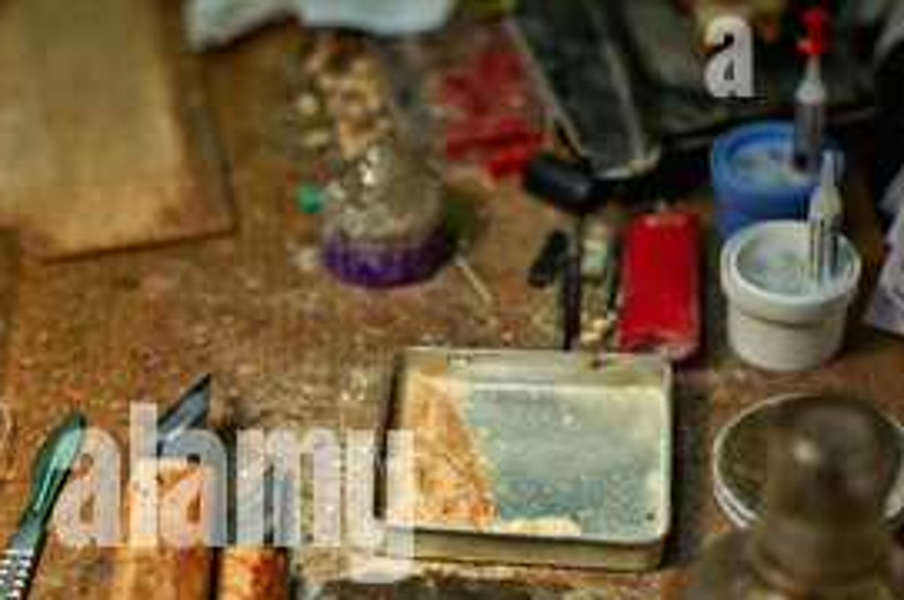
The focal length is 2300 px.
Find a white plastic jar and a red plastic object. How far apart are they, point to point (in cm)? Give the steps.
White plastic jar: at (785, 298), depth ≈ 81.2 cm
Red plastic object: at (662, 285), depth ≈ 85.2 cm
Offset in the image plane ≈ 3.7 cm
Depth offset = 85.2 - 81.2 = 4.0 cm
Total distance = √(offset in the image plane² + depth offset²) = √(3.7² + 4.0²) = 5.4 cm
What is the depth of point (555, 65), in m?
0.949
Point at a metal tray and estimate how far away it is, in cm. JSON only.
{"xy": [528, 458], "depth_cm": 80.3}
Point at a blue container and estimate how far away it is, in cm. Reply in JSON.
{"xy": [762, 178], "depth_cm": 87.4}
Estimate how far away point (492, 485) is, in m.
0.797
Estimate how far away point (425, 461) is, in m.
0.802
